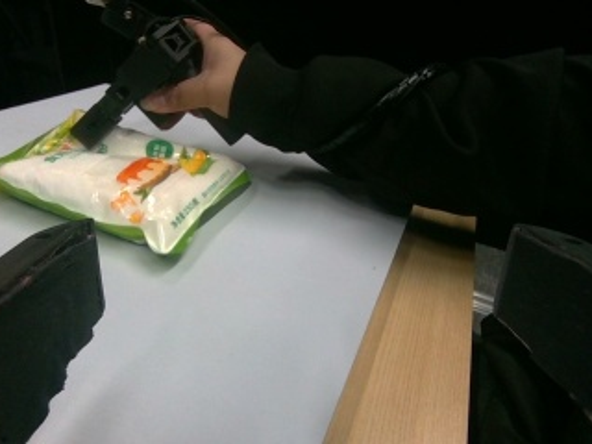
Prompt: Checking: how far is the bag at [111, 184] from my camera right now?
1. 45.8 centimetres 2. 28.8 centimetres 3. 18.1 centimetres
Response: 2

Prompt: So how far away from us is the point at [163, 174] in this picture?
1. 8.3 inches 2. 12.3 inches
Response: 2

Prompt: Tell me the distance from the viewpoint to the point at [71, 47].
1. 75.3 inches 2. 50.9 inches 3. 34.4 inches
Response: 2

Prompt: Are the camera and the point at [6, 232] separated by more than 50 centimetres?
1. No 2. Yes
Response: 1

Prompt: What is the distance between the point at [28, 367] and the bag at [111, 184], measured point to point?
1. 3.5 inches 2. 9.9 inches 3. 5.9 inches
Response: 2

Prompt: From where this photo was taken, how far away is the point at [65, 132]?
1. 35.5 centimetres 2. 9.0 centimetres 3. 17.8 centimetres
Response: 1

